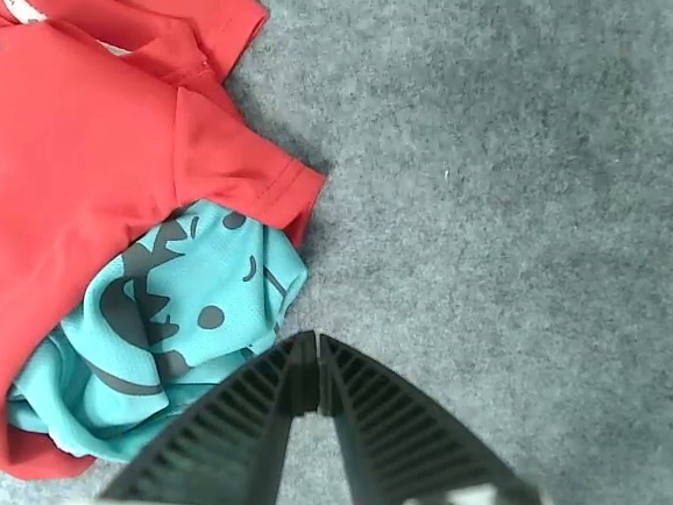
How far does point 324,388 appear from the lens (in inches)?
4.79

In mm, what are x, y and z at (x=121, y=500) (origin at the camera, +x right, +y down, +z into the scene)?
(-32, 37, 78)

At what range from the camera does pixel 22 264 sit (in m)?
0.197

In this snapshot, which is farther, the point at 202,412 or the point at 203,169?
the point at 203,169

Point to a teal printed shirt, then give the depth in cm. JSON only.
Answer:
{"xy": [165, 326], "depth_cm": 20.8}

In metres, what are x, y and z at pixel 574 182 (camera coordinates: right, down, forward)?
(0.104, -0.031, 0.229)

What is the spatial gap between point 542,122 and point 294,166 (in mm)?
108

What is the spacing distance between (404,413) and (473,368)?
0.157 meters

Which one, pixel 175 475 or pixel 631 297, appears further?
pixel 631 297

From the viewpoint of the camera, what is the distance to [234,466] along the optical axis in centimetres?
8.6

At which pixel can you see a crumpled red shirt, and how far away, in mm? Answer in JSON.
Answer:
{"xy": [84, 150], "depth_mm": 197}

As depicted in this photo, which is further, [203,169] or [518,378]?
[518,378]

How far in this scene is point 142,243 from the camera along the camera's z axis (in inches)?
7.76

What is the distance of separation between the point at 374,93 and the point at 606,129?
0.101 m

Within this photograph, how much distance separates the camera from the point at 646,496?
25.2cm

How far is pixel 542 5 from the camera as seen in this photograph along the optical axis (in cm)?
21.8

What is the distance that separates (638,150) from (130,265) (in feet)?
0.700

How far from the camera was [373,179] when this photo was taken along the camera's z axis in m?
0.235

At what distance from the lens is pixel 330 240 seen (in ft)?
0.792
